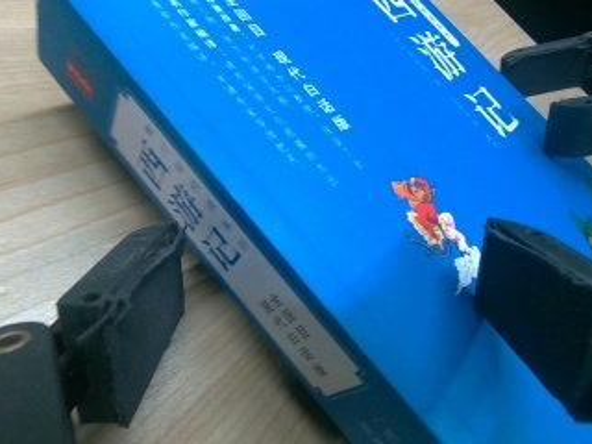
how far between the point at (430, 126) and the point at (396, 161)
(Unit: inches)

Roughly 1.2 in.

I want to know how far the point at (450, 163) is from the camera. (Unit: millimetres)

133 mm, roughly.

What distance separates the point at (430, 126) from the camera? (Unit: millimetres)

Roughly 139 mm.

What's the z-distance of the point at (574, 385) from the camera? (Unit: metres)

0.067 m, roughly.

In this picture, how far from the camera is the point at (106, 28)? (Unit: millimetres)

Maybe 93 mm.

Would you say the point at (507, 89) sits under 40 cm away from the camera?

yes

